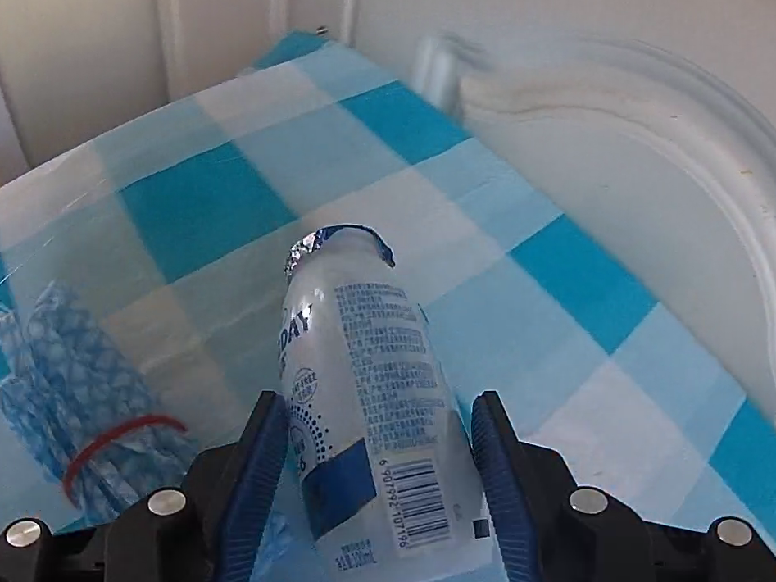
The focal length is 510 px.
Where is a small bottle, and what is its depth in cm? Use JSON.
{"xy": [379, 444], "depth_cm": 10.0}
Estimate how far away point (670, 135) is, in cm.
16.6
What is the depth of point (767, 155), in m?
0.136
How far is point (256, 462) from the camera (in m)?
0.091
